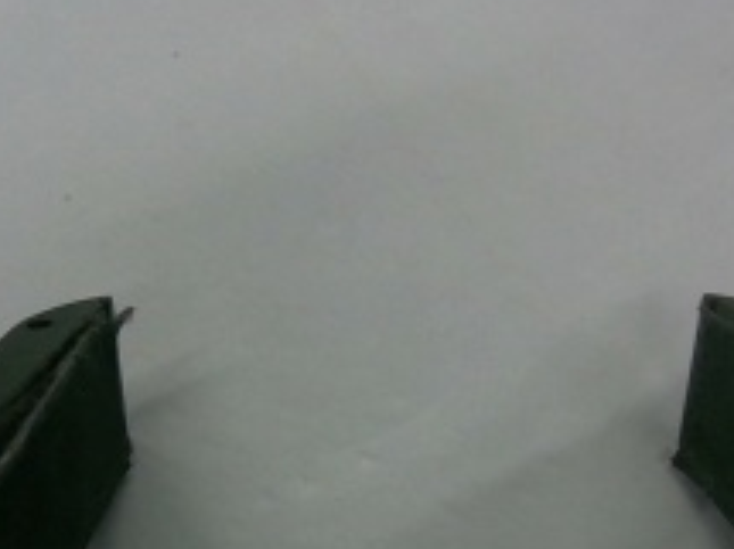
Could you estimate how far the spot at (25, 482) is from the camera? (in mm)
About 65 mm.
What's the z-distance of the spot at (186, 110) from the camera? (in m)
About 0.133 m from the camera.
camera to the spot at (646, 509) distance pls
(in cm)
Close to 10.1 cm.
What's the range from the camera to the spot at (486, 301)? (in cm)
That's 11.6 cm.
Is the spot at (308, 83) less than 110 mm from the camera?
No
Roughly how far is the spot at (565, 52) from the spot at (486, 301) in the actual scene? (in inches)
roughly 2.3 in
